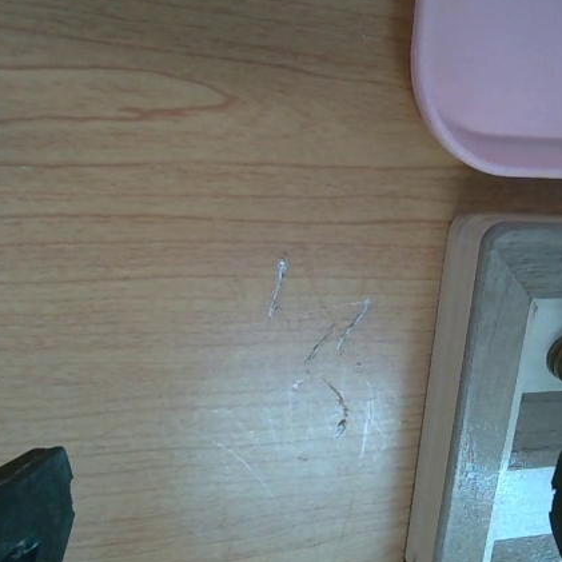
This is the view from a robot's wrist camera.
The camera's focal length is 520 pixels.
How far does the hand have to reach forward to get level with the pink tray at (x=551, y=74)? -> 10.8 cm along the approach axis.
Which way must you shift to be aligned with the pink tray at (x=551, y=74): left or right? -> Confirmed: right.
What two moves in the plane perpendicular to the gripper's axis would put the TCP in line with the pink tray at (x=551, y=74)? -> Move 7.6 cm to the right and 6.5 cm up.
